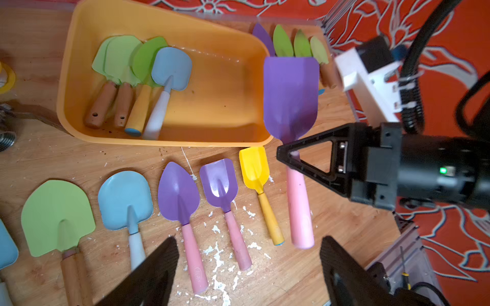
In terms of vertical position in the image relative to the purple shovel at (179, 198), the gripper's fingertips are further down.
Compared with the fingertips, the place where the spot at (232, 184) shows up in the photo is higher.
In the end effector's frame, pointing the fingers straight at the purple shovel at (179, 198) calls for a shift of 13.0 cm left and 13.9 cm down.
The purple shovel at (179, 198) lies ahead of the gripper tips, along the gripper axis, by 18.8 cm.
